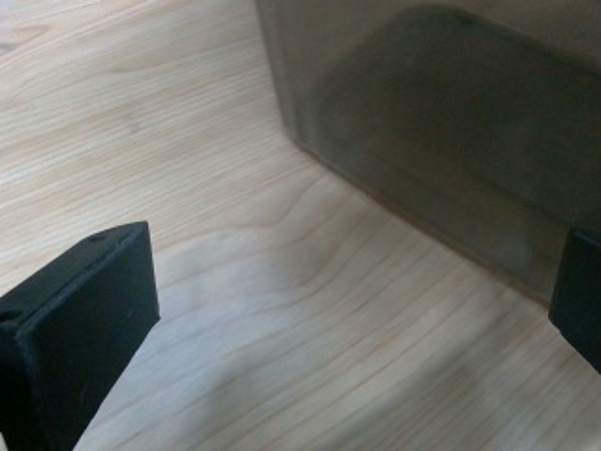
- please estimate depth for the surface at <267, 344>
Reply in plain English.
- The picture puts the surface at <267, 344> at a depth of 124mm.
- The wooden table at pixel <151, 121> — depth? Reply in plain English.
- The distance between the lens and the wooden table at pixel <151, 121> is 170mm.
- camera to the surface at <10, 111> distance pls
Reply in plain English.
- The picture puts the surface at <10, 111> at a depth of 176mm.
